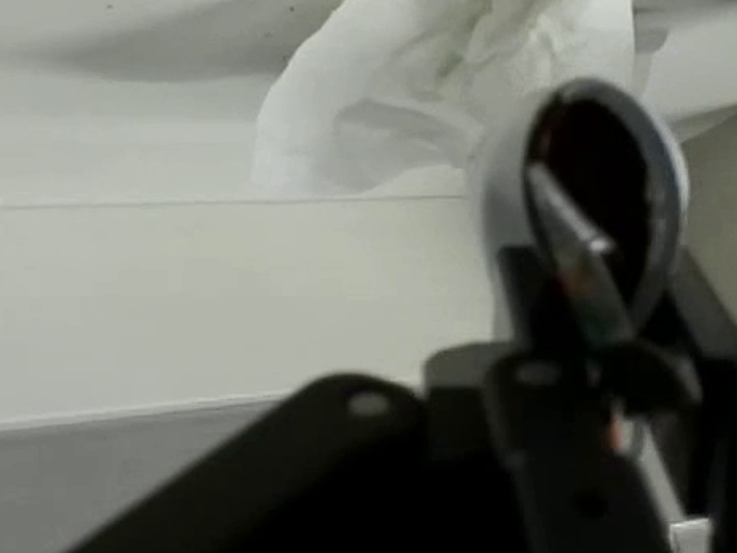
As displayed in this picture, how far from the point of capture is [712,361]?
0.13 m

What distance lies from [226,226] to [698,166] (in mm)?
258

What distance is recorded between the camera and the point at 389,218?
2.143 feet

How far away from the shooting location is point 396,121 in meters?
0.43

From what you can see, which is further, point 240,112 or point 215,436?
point 215,436

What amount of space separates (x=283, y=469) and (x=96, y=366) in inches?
18.66

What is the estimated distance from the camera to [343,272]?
634mm

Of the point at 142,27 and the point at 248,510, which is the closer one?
the point at 248,510

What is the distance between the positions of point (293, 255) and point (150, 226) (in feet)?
0.26

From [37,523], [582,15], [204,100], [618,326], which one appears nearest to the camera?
[618,326]

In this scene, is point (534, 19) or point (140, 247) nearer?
point (534, 19)

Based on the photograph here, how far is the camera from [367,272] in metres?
0.64

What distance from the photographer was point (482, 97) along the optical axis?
0.41 m

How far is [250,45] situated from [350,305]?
23.7 cm

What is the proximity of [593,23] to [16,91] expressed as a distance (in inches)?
8.26

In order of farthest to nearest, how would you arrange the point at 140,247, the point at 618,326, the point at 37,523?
the point at 140,247, the point at 37,523, the point at 618,326

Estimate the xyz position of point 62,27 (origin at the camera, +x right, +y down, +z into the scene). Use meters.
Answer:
(-0.101, -0.082, 0.382)

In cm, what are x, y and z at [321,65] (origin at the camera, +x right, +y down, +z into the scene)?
(-1.6, -7.1, 38.6)

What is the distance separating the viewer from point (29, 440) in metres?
0.55

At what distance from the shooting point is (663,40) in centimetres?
43.7

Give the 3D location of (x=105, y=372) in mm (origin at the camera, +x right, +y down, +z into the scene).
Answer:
(-127, 46, 567)

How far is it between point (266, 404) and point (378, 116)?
8.64 inches

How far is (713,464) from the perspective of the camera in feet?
0.44
